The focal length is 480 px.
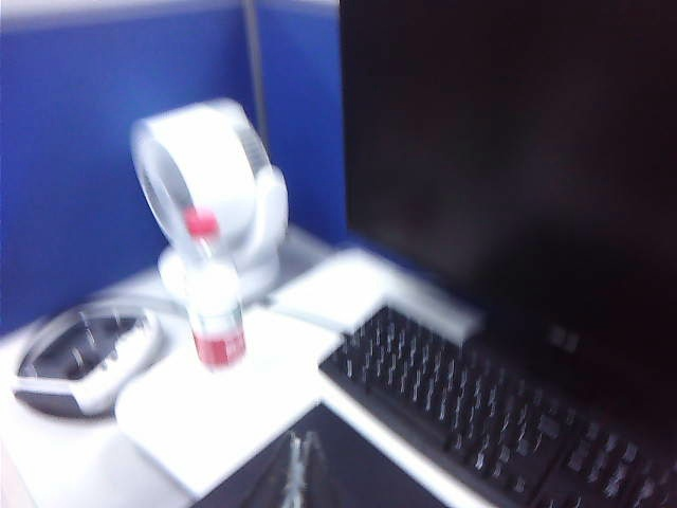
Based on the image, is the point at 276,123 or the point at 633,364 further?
the point at 276,123

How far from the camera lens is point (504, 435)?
1.734ft

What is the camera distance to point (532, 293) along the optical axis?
19.40 inches

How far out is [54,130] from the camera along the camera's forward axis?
67.5 cm

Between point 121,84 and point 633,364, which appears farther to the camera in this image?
point 121,84

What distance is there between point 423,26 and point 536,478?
1.498 feet

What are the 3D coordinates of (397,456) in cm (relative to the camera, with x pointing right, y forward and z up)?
(5.9, 53.7, -22.7)

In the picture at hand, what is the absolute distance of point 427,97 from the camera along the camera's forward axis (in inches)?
18.70

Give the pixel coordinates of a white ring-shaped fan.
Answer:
[216,191]

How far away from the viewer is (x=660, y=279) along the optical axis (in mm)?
396

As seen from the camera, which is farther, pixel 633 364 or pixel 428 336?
pixel 428 336

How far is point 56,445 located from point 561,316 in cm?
58.9

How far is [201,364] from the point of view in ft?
2.120

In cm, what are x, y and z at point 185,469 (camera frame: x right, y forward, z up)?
(-17.2, 52.3, -23.4)

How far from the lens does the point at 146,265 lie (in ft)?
2.828

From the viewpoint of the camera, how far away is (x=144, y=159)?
703 millimetres

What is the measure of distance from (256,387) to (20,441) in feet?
0.933

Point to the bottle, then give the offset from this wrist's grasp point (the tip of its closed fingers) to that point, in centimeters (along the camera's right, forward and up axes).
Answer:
(214, 302), offset (-13.8, 44.6, -1.9)

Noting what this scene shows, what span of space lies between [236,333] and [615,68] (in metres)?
0.461

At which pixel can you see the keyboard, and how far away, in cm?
[477, 413], 55.1 cm
